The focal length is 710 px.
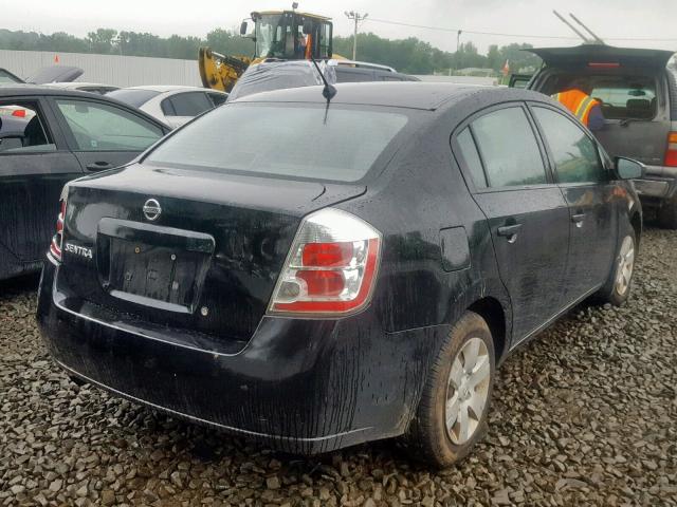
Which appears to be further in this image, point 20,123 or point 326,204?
point 20,123

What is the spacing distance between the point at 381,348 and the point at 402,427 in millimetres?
384

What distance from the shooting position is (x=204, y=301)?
2434mm

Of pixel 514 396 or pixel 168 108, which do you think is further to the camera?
pixel 168 108

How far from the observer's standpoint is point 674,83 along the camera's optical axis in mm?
7484

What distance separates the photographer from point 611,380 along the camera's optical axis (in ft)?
12.6

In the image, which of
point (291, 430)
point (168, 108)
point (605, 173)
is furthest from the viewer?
point (168, 108)

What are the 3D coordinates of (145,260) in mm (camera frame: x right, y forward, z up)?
(-703, 2570, -25)

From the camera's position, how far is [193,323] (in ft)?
8.04

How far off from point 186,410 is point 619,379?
8.18 feet

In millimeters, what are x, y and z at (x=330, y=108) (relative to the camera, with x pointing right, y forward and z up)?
(-36, 3236, 667)

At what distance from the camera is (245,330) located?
236 centimetres

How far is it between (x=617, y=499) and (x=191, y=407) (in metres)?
1.68

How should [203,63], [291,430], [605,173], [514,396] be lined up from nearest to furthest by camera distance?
[291,430], [514,396], [605,173], [203,63]

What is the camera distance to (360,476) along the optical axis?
2.80 metres

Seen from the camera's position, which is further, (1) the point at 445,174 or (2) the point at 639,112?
(2) the point at 639,112

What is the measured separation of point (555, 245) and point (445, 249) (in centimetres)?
113

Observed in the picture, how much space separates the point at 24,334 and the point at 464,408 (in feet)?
9.25

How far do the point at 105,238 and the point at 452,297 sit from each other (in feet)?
4.37

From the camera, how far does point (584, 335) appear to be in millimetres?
4539

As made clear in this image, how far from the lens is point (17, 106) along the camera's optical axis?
16.4ft

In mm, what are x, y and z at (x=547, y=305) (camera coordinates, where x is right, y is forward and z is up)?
(1082, 3656, -271)

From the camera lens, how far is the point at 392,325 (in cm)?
243
